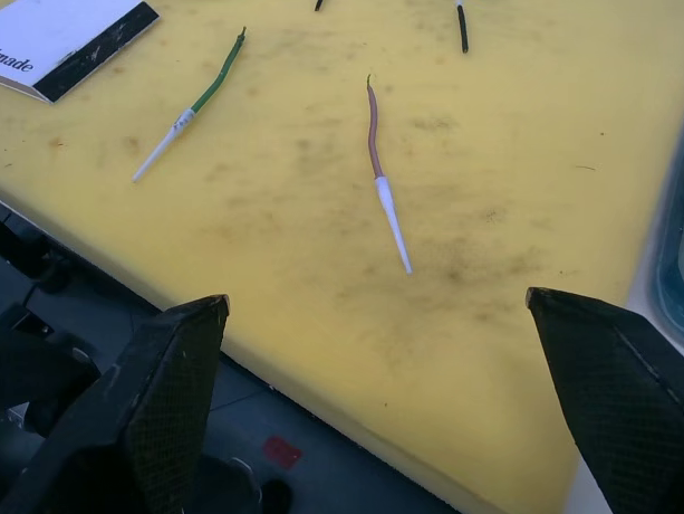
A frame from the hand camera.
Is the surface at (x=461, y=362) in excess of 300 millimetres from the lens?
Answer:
no
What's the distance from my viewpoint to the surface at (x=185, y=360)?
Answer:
about 77 millimetres
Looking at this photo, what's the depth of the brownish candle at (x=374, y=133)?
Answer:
about 196 millimetres
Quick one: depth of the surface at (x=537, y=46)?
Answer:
about 230 millimetres
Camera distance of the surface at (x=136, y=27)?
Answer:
about 237 millimetres
